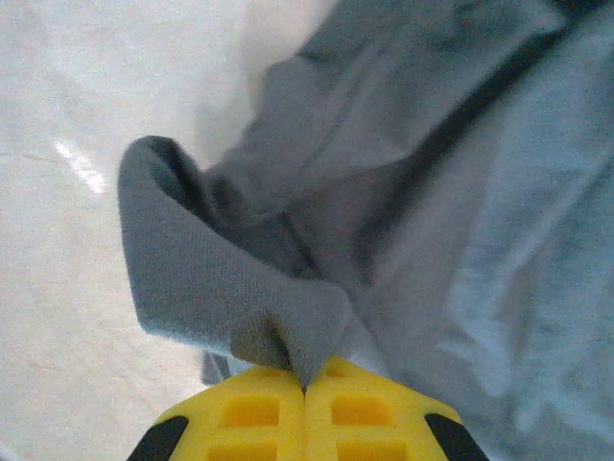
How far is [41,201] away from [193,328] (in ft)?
0.424

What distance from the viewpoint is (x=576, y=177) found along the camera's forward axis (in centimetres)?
16.4

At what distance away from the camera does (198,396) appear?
0.226 ft

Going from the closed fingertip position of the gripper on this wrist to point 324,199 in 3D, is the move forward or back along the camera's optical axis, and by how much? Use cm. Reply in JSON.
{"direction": "forward", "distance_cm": 7.1}

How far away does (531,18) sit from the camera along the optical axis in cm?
13.6

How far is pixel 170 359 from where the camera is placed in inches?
7.93

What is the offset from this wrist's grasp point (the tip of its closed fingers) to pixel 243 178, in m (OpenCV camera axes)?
(-0.025, -0.057, 0.061)

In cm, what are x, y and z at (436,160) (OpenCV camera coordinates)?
(5.7, -3.0, 15.8)

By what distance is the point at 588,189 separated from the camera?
6.69 inches

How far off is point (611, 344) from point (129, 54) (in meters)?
0.280

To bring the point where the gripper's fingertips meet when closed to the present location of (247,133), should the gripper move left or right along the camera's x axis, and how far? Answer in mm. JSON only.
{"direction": "left", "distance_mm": 24}

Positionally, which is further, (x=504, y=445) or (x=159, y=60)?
(x=504, y=445)

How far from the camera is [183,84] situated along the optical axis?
149mm

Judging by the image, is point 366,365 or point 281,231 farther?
point 366,365

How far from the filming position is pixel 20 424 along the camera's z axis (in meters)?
0.210

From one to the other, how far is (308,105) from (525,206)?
107 mm

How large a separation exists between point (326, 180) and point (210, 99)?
5.7 cm

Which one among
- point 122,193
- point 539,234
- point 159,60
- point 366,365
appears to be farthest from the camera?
point 366,365

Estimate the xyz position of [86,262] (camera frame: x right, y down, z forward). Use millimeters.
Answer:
(-101, 14, 175)

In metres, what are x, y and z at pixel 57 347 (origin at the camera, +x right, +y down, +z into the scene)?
(-0.126, 0.059, 0.192)

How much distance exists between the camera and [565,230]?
0.586 ft

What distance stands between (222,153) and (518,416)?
9.30 inches

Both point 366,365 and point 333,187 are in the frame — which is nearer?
point 333,187

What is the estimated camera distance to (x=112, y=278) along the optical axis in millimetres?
180

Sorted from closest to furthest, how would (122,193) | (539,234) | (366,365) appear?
(122,193), (539,234), (366,365)

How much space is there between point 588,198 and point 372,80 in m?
0.116

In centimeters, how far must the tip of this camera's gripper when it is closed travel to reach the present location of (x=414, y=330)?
11.6
